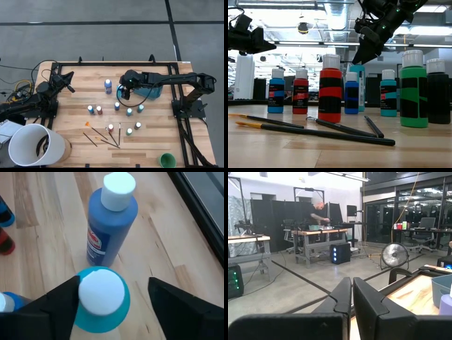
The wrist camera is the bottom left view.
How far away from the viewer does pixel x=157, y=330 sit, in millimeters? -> around 240 millimeters
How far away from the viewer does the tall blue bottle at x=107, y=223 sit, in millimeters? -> around 142 millimeters
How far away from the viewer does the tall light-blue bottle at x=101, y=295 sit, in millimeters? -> around 86 millimeters
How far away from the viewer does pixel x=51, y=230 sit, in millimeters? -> around 276 millimeters
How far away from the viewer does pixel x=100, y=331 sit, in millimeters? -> around 107 millimeters
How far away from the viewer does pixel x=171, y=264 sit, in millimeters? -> around 288 millimeters
